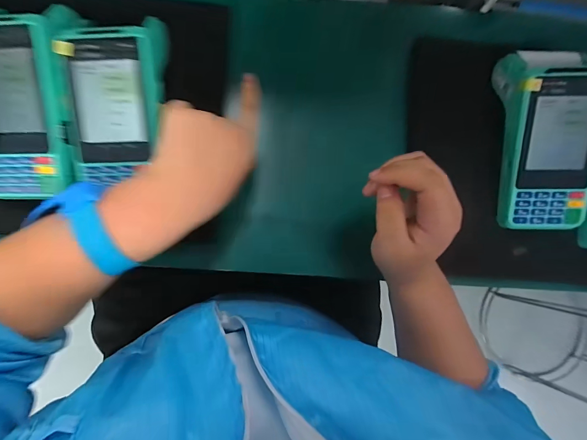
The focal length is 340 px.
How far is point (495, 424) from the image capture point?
22.3cm

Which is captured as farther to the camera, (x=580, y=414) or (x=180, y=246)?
(x=580, y=414)

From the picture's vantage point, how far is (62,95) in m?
0.28

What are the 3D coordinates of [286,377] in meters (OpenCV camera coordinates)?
(-0.006, 0.107, 0.231)

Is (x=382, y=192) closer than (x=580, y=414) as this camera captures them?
Yes

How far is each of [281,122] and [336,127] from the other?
0.08 meters

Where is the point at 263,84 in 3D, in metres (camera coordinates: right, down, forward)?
(-0.043, -0.190, 0.473)

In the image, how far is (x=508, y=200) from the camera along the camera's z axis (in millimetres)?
351

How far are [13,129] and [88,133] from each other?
6.2cm

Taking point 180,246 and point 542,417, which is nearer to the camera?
point 180,246

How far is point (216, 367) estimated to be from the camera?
224mm

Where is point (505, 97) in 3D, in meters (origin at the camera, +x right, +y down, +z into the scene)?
(0.209, -0.123, 0.355)

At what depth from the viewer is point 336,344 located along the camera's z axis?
0.896 feet

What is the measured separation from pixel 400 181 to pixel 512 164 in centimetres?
17.1

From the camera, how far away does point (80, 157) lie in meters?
0.29

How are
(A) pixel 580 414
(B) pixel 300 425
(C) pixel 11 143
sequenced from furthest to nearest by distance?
(A) pixel 580 414 > (C) pixel 11 143 > (B) pixel 300 425

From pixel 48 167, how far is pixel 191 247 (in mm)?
143

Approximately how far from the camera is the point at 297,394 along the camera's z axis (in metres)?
0.22

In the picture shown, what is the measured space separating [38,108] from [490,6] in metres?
0.44

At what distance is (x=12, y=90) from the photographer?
0.27 m

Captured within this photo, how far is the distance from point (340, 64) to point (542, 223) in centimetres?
28.3

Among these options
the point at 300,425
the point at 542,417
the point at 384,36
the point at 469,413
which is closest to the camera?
the point at 300,425

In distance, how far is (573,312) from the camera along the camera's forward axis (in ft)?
3.51
